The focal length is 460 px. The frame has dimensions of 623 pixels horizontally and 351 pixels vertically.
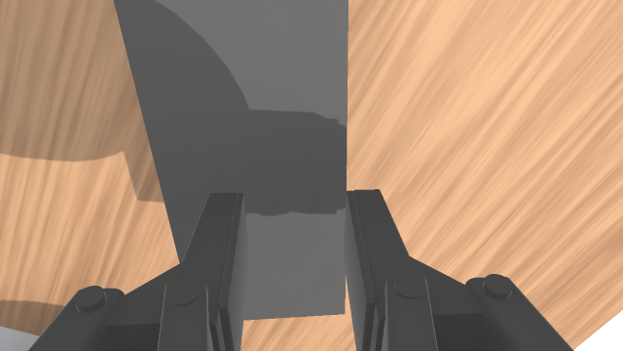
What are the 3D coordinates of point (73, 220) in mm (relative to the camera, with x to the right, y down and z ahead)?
(-105, 20, 202)

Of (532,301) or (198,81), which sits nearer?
(198,81)

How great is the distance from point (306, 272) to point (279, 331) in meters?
0.12

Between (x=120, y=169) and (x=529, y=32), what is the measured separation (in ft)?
0.55

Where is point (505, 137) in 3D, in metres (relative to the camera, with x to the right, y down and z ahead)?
(0.081, -0.016, 0.191)

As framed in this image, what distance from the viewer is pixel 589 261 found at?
0.23 metres

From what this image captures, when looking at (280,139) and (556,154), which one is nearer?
(280,139)

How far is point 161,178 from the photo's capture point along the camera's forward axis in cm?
11.9

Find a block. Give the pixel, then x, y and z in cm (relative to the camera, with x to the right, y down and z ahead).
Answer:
(252,133), at (-1.5, -1.0, 11.3)

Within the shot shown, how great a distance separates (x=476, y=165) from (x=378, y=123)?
4.9cm

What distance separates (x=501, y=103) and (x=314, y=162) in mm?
101

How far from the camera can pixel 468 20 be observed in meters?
0.16

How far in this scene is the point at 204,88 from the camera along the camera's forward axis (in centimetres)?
10.6

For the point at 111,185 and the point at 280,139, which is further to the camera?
the point at 111,185

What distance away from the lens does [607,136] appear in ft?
0.63

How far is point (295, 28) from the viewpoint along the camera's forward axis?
100 mm

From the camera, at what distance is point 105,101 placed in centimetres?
17.4

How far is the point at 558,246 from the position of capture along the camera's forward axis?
0.23m
